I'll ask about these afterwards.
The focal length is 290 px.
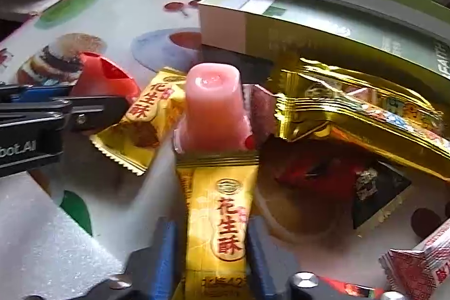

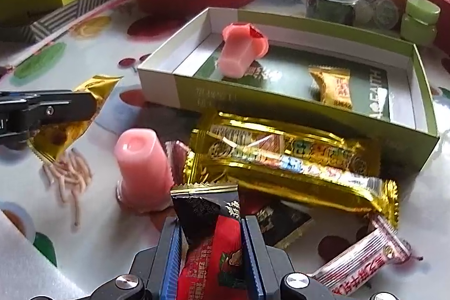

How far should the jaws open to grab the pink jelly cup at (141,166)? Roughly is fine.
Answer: 3 centimetres.
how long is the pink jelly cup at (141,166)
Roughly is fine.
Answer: 6 centimetres.
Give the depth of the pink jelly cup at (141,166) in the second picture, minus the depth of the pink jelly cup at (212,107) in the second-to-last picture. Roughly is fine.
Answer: 4 centimetres.
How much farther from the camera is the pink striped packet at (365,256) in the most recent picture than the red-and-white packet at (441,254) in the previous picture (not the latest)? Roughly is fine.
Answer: 4 centimetres.
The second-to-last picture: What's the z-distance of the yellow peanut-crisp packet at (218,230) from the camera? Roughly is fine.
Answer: 11 centimetres.
